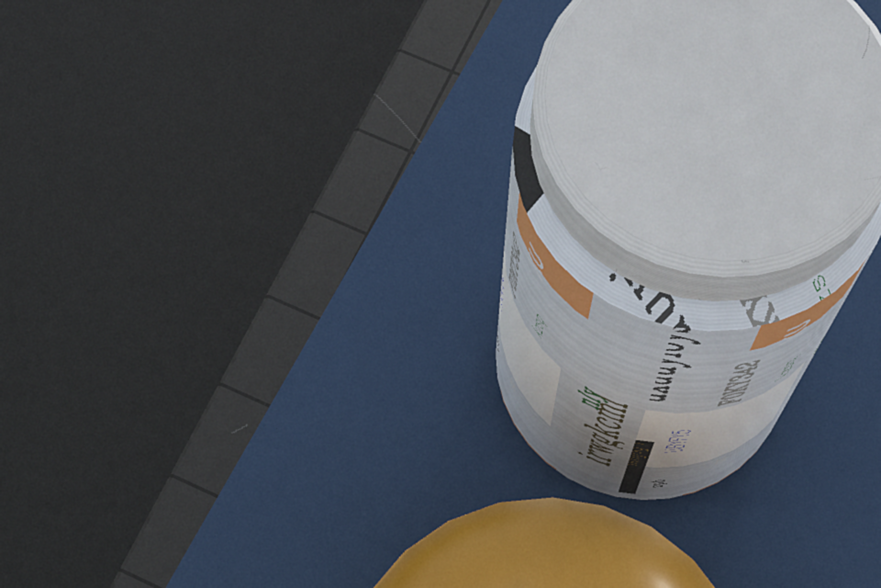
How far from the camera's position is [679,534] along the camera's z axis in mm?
420

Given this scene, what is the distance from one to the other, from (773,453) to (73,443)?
1064mm

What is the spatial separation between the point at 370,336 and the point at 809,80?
0.158m

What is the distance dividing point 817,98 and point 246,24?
1285 millimetres

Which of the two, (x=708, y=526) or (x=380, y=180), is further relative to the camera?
(x=380, y=180)

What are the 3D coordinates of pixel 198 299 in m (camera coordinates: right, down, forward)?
(-0.192, 0.004, 1.468)

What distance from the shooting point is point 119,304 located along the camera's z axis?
57.73 inches

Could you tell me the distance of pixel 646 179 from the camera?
0.991ft

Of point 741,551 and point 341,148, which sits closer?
point 741,551

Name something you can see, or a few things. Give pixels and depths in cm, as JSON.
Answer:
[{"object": "jar", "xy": [683, 230], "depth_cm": 29.9}]

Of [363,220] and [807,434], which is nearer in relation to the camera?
[807,434]

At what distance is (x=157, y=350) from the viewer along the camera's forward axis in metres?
1.452

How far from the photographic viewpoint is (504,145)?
1.495ft

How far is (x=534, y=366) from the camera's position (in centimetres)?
37.5

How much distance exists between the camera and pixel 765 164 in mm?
303

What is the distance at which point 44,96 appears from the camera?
1.533 metres

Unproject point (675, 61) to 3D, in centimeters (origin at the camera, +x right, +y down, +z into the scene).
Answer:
(3.9, -3.9, 31.0)

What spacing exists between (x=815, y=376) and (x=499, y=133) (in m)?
0.097
